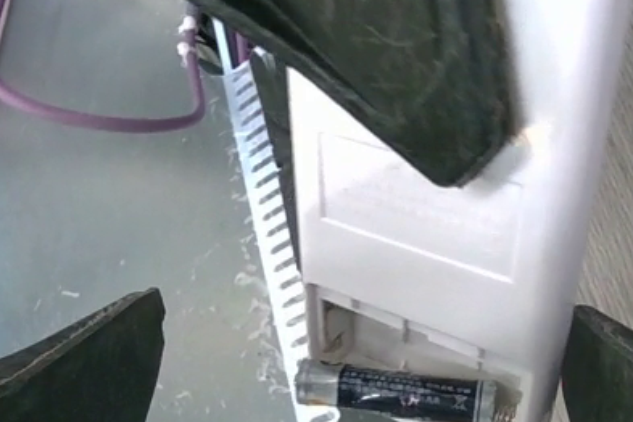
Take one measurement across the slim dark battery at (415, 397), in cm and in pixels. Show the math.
Actual size ≈ 4.2 cm
Opposite edges: (294, 384), (495, 406)
Size in the image = sqrt((495 - 294)^2 + (406 - 384)^2) = 202 px
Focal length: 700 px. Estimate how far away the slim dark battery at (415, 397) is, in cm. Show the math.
Distance from the camera = focal length * actual size / size in the image = 700 * 4.2 / 202 = 14.6 cm
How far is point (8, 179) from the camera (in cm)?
59.0
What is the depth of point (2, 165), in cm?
60.2
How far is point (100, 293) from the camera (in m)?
0.487
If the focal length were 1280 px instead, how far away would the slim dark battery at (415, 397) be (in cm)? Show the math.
Distance from the camera = focal length * actual size / size in the image = 1280 * 4.2 / 202 = 26.6 cm
